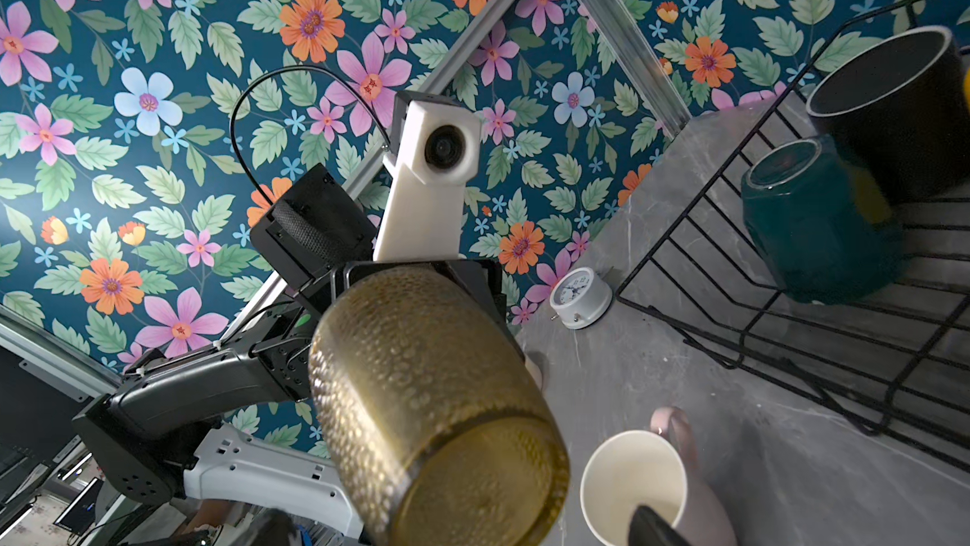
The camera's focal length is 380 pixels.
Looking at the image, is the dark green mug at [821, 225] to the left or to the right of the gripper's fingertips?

Right

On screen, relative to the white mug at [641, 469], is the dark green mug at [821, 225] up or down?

Up

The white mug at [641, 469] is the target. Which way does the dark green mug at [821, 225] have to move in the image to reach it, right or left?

Left

